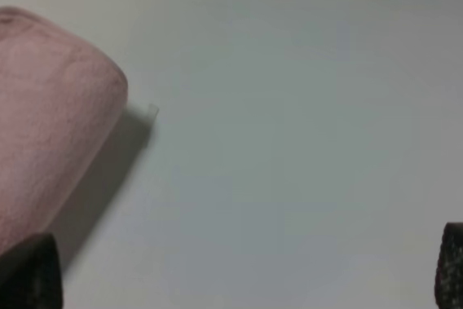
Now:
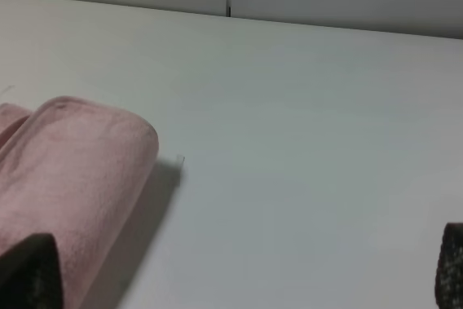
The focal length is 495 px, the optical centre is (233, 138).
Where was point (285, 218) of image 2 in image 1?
[265, 210]
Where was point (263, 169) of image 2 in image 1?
[250, 142]
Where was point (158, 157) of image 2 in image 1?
[126, 106]
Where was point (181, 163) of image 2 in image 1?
[153, 116]
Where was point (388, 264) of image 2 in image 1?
[371, 288]
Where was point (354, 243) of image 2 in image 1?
[338, 255]
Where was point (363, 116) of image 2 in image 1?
[381, 89]
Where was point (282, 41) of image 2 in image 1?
out of view
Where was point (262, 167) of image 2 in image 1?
[250, 138]
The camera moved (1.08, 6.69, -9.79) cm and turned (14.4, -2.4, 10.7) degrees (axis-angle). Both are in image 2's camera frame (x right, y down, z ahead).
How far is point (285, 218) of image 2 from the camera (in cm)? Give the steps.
In image 1: (265, 210)
Lens distortion: small
With the camera's turn undone = (265, 210) rotated by (-14.4, 2.4, -10.7) degrees = (315, 335)
Disparity in y = 335 - 218 = 117 px
Pixels from centre = 335 - 138 = 197 px
Depth = (focal length * move down - pixels from centre * move ahead) / disparity = (495 * 6.69 - 197 * (-9.79)) / 117 = (3311.55 - (-1928.63)) / 117 = 5240.18 / 117 = 44.8 cm
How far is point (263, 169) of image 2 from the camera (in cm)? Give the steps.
In image 1: (250, 142)
Lens distortion: small
With the camera's turn undone = (250, 142) rotated by (-14.4, 2.4, -10.7) degrees = (284, 263)
Disparity in y = 263 - 169 = 94 px
Pixels from centre = 263 - 138 = 125 px
Depth = (focal length * move down - pixels from centre * move ahead) / disparity = (495 * 6.69 - 125 * (-9.79)) / 94 = (3311.55 - (-1223.75)) / 94 = 4535.3 / 94 = 48.2 cm
